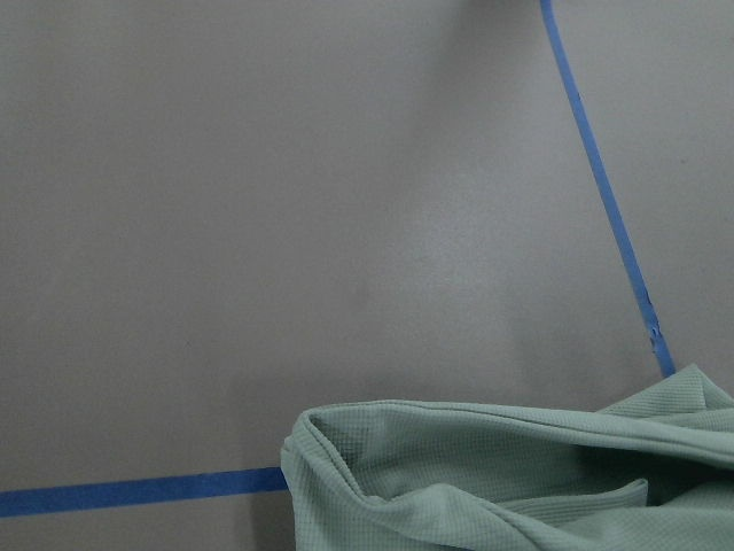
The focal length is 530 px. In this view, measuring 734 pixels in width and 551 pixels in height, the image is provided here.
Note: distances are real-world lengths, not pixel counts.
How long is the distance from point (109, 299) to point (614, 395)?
0.27 metres

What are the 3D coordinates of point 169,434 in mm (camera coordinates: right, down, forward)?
(-89, 70, 240)

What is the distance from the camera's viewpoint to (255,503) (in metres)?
0.23

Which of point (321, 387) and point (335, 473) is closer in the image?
point (335, 473)

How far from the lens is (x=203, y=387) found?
251mm

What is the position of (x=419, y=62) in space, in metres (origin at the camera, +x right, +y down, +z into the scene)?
(0.036, -0.149, 0.369)

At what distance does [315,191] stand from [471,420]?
154 millimetres

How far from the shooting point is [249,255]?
0.28m

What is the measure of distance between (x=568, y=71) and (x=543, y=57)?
0.02 meters

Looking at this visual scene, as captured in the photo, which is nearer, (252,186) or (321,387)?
(321,387)

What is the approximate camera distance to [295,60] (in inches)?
13.66

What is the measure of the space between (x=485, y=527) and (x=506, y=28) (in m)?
0.35

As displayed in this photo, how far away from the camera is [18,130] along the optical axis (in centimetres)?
28.8

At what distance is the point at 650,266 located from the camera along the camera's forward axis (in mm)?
334

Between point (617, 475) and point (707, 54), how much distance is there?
371 mm

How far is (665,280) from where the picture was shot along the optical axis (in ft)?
1.09

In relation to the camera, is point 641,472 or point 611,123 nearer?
point 641,472

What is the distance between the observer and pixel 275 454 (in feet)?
0.80

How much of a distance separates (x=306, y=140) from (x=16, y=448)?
21.5 centimetres

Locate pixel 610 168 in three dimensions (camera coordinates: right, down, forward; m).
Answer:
(0.166, -0.075, 0.364)

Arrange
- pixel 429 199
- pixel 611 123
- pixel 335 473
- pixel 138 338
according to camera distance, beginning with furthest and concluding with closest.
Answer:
pixel 611 123
pixel 429 199
pixel 138 338
pixel 335 473

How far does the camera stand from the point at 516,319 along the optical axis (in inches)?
11.72

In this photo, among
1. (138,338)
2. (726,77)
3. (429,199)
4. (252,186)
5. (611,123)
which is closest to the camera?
(138,338)
